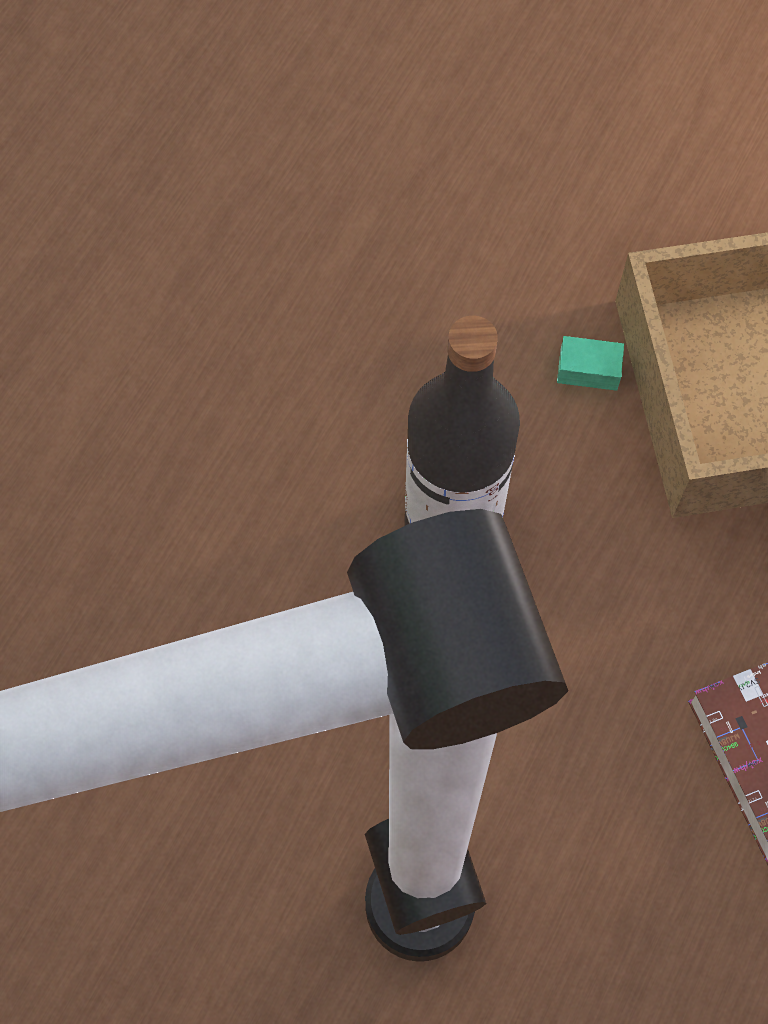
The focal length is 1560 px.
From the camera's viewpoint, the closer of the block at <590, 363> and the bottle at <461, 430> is the bottle.
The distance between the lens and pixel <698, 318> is 130 centimeters.
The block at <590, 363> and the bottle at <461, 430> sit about 27 centimeters from each other.
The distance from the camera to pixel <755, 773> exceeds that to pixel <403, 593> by 61 centimeters.
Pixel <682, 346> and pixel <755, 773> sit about 36 centimeters from each other.
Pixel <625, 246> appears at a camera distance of 133 centimeters.
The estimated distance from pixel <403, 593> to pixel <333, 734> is 66 centimeters.
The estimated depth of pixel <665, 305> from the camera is 130 centimeters.
